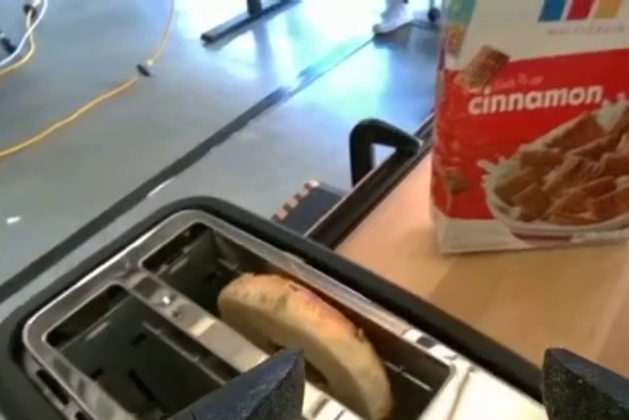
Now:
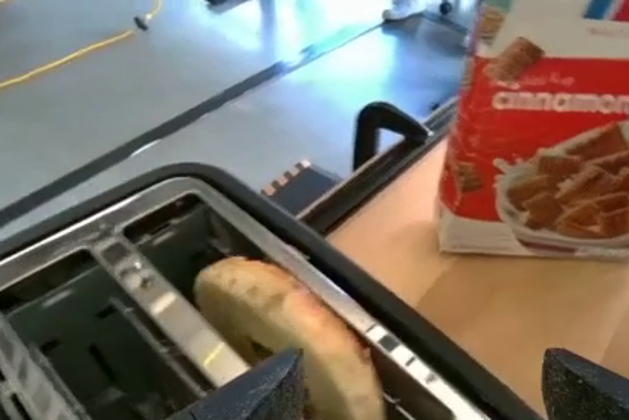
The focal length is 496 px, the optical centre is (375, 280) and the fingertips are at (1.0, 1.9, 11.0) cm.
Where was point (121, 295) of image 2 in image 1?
[155, 320]
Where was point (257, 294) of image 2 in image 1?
[266, 300]
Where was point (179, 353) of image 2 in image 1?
[214, 361]
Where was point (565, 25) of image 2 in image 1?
[524, 30]
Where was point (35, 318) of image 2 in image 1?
[83, 350]
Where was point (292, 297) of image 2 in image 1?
[292, 297]
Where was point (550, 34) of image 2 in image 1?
[511, 40]
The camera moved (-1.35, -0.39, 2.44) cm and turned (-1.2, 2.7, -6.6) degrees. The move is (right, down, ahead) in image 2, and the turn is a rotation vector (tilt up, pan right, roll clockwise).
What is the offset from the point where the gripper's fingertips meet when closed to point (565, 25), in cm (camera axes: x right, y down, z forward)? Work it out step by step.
In image 1: (524, 30)
Lens distortion: small
With the camera's turn undone = (524, 30) rotated by (1.2, -2.7, 6.6) degrees = (528, 38)
Disparity in x = 528 − 565 = -37 px
Pixels from centre = 528 − 375 = 153 px
Depth = (focal length × move right − pixels from centre × move ahead) ÷ disparity = (496 × (-1.35) − 153 × 2.44) ÷ (-37) = (-669.6 − 373.32) ÷ (-37) = -1042.92 ÷ (-37) = 28.2 cm
Right of the camera ≈ 10.9 cm
Down from the camera ≈ -14.7 cm
From the fingertips = (right, down, depth) − fingertips = (10.9, -14.7, 28.2) − (1.0, 1.9, 11.0) = (9.9, -16.6, 17.2) cm
Would closing now pinch that exact spot? no
